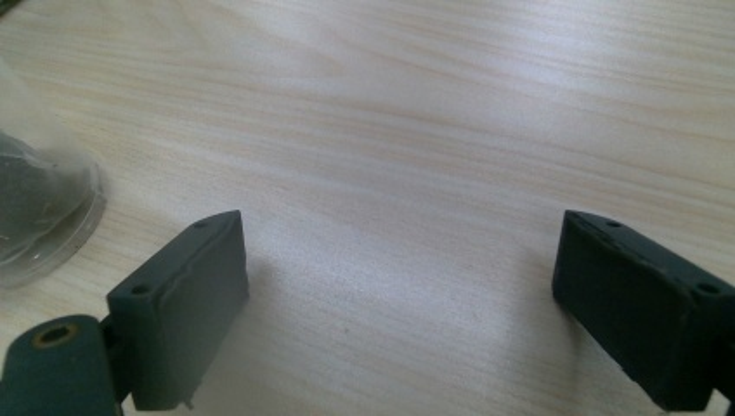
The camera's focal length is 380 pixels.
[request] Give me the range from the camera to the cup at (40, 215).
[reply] 11.3 centimeters.
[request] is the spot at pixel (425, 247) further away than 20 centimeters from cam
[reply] Nope.
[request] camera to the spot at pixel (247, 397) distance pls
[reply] 9.9 centimeters.
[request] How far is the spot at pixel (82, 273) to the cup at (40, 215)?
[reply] 2.1 centimeters.
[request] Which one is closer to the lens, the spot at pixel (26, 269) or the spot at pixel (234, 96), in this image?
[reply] The spot at pixel (26, 269).
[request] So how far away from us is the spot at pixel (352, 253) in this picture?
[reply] 11.7 centimeters.
